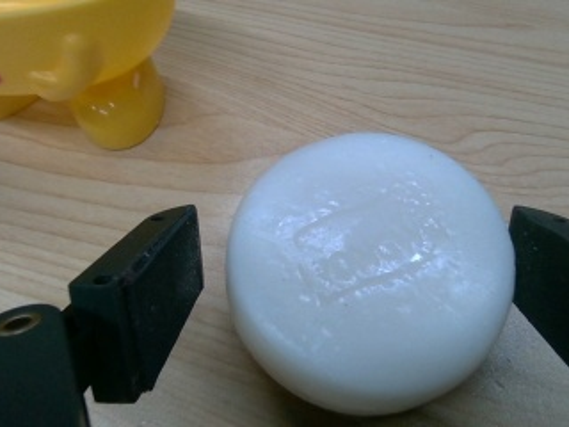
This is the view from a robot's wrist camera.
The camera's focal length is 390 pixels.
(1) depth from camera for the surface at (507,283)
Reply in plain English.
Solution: Seen from the camera, the surface at (507,283) lies at a depth of 0.078 metres.
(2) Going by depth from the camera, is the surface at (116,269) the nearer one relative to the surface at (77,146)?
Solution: Yes.
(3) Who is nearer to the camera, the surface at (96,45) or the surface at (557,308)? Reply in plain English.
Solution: The nearer to the camera, of the surface at (96,45) and the surface at (557,308), is the surface at (557,308).
